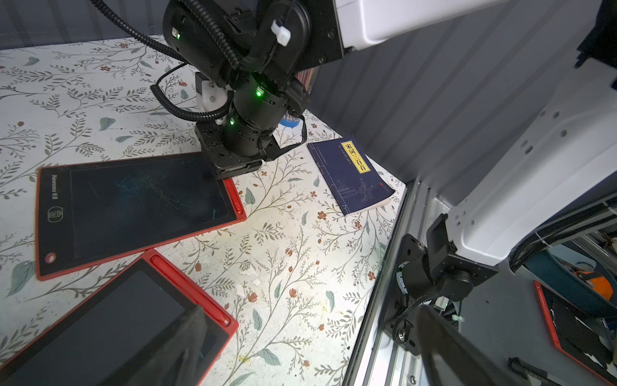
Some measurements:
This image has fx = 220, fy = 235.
Looking at the stylus and the blue book, what sits nearer the lens is the stylus.
The real-world length of the blue book comes to approximately 185 mm.
Measured from the camera, the red-framed tablet at [114, 208] is 282 mm away.
